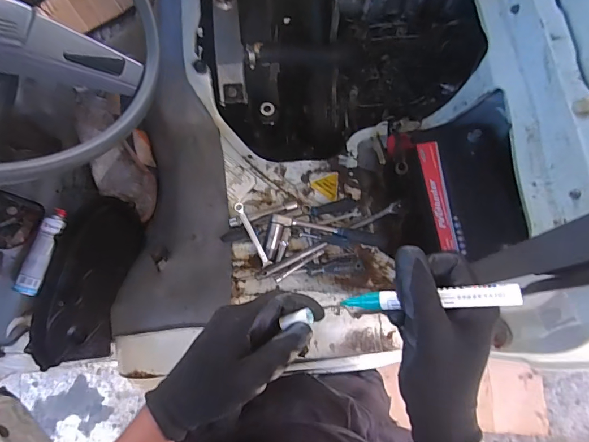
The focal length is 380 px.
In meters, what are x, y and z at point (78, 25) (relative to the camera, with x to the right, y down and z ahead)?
(-0.699, -0.633, 1.227)

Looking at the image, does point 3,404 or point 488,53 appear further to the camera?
point 3,404

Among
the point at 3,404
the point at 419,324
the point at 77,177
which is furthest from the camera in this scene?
the point at 77,177

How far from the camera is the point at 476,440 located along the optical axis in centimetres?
29.0

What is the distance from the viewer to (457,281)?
0.304 metres

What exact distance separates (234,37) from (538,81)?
2.032 ft

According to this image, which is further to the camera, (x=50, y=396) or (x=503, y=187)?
(x=50, y=396)

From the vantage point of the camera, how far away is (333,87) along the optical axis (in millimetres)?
902

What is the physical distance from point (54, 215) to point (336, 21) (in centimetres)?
86.4

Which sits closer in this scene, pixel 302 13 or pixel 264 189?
pixel 264 189

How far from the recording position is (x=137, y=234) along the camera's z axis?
3.329 feet

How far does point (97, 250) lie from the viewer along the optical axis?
986 millimetres

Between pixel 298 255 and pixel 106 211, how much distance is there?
0.551m

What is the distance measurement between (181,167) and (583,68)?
2.483 ft

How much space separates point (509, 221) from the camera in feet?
2.318

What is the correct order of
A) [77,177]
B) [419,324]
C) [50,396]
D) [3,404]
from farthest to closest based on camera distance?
[50,396]
[77,177]
[3,404]
[419,324]

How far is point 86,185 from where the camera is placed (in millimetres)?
1065

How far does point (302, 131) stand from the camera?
102.0cm

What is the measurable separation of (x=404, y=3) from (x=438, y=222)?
538 mm

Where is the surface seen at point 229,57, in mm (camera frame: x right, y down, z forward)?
(-143, -362, 837)

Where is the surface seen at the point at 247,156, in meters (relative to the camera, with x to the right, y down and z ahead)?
(-0.105, -0.142, 0.839)

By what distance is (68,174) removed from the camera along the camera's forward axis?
105.9 centimetres

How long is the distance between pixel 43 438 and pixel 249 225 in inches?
28.16
